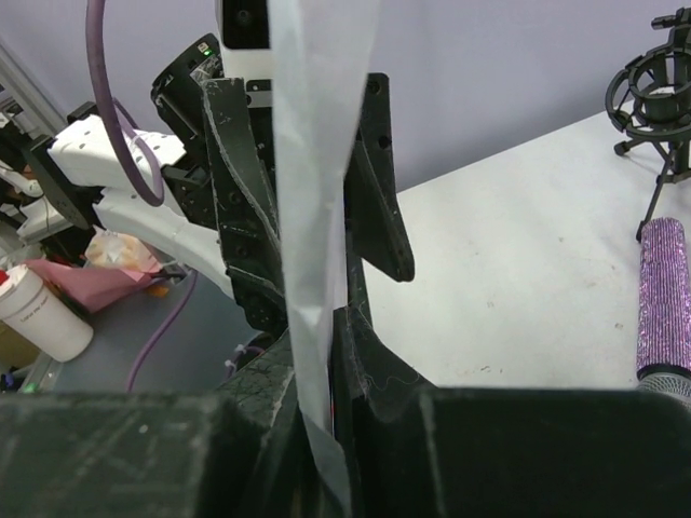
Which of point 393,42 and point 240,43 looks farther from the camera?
point 393,42

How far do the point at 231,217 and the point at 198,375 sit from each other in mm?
446

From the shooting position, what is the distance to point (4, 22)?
0.594 metres

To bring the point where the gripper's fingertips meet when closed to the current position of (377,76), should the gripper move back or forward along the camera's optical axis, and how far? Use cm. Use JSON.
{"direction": "forward", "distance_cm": 10.9}

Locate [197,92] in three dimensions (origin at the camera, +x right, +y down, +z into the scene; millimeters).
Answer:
(-99, -112, 311)

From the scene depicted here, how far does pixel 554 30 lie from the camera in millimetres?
662

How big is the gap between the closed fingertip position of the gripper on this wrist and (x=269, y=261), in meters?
0.106

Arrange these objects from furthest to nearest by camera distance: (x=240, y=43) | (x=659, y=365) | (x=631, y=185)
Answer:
(x=631, y=185) → (x=659, y=365) → (x=240, y=43)

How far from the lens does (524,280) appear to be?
0.533 meters

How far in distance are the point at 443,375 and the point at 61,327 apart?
62.9cm

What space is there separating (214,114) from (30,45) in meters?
0.565

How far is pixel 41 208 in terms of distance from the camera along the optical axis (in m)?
1.375

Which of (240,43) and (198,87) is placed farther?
(198,87)

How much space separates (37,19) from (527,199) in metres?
0.686

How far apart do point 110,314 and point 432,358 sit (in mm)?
632

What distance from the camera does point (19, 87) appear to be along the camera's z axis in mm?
627

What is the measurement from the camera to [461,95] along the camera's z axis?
0.708m

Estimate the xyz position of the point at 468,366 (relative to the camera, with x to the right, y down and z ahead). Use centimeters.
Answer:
(12.6, 11.0, 48.2)

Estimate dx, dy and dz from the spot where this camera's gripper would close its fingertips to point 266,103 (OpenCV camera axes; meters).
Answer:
(-0.035, -0.098, 0.089)

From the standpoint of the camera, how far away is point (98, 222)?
1.788 ft

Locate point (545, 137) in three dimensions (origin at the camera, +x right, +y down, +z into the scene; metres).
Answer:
(0.304, -0.184, 0.712)

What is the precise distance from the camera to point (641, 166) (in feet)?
1.927

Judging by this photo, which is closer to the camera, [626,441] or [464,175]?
[626,441]

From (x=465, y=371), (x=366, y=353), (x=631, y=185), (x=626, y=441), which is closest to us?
(x=626, y=441)

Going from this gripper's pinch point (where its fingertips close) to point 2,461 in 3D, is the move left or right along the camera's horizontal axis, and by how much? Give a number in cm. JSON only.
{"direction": "left", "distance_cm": 1.7}

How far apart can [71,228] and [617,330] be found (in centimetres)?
142.1

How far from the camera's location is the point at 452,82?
0.696 m
